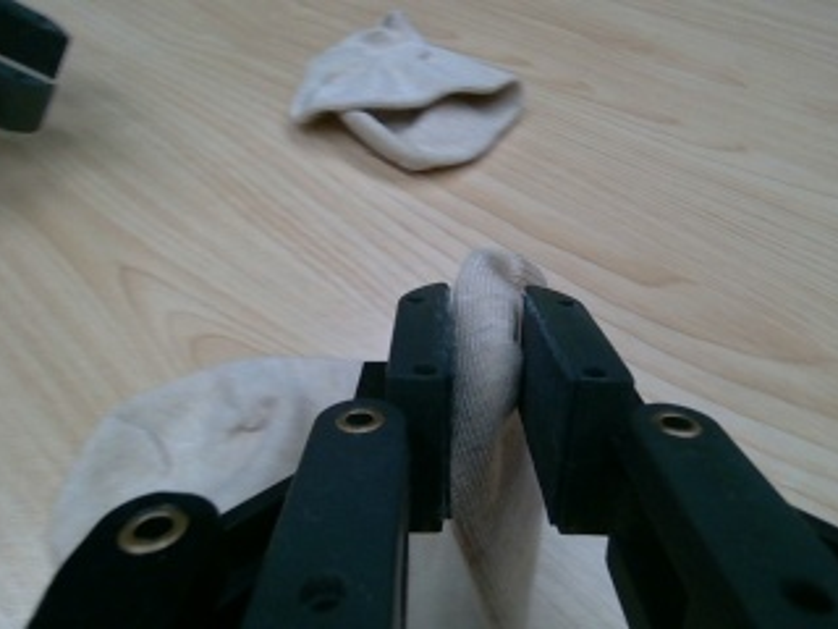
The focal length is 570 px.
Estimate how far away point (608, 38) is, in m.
0.325
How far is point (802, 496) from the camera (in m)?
0.150
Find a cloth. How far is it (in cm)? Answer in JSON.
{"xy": [422, 100], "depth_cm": 24.4}
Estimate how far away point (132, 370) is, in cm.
17.2
